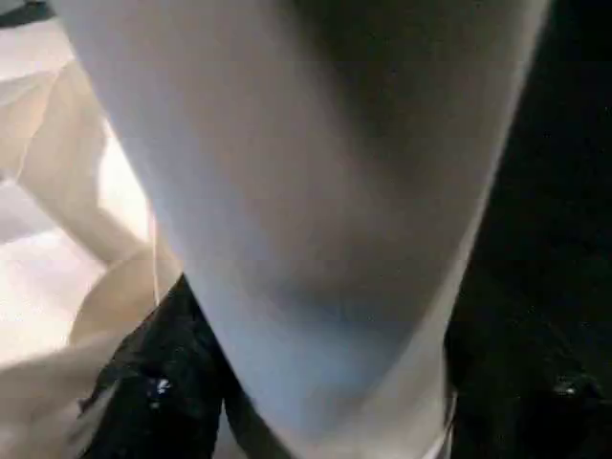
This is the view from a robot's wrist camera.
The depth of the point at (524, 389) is 2.5 in.
